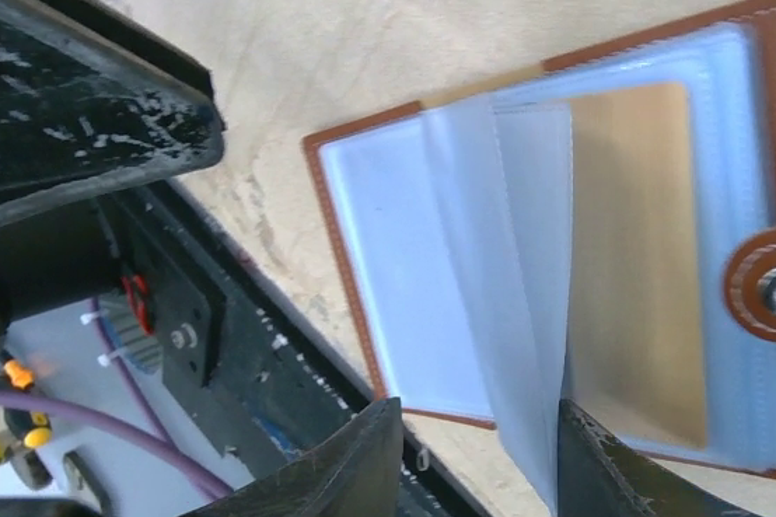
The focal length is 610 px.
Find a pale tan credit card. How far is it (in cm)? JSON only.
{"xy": [636, 335], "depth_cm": 14.7}
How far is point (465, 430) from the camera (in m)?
0.22
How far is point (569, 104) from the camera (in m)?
0.14
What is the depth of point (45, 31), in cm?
9.4
